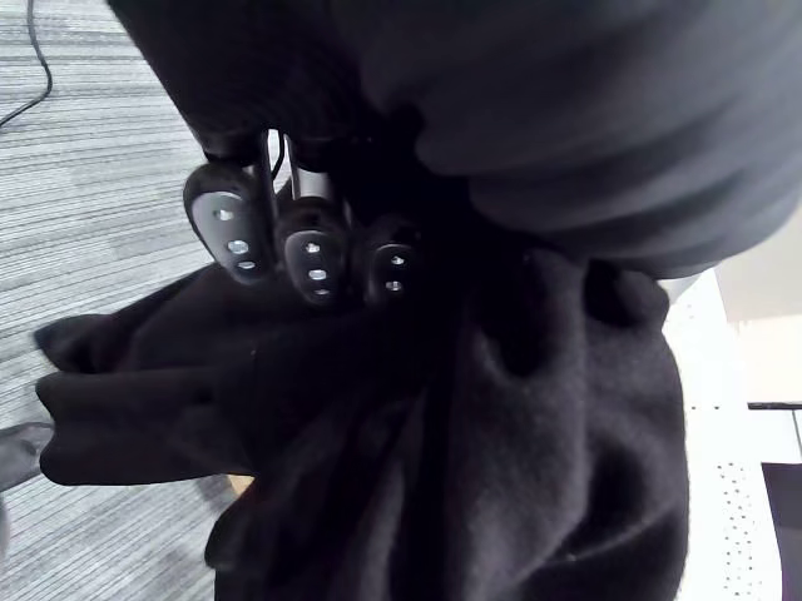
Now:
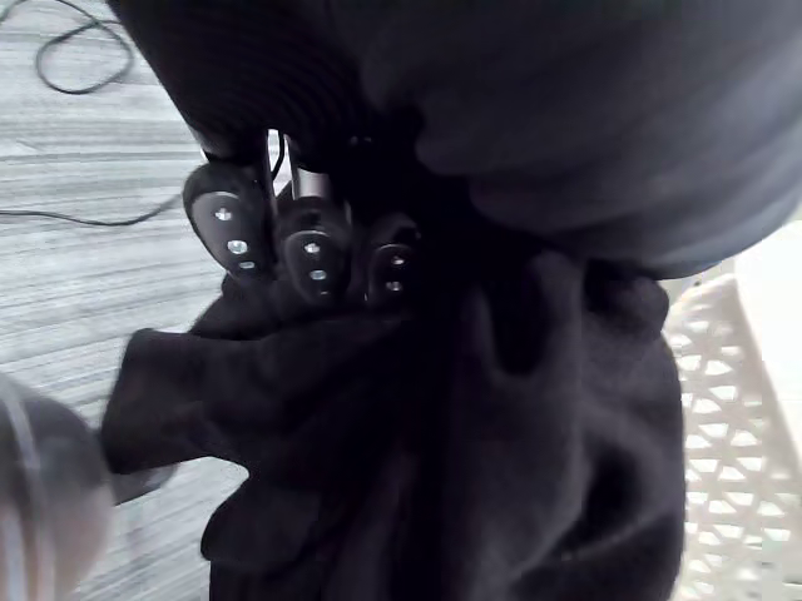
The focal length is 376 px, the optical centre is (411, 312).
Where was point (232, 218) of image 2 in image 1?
on the gripper
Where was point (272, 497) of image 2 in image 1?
on the gripper
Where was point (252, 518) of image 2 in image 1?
on the gripper
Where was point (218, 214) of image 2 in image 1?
on the gripper
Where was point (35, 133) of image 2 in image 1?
out of view
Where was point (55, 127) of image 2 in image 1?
out of view
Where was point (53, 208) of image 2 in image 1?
out of view
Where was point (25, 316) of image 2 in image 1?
out of view
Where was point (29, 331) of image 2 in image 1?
out of view
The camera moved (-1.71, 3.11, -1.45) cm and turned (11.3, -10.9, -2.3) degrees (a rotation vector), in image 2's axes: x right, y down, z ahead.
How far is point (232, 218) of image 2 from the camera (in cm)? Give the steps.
Match in image 1: it moves with the camera, so can't triangulate
Estimated depth ≈ 9.2 cm
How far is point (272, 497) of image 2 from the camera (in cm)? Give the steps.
Match in image 1: it moves with the camera, so can't triangulate
Estimated depth ≈ 8.1 cm
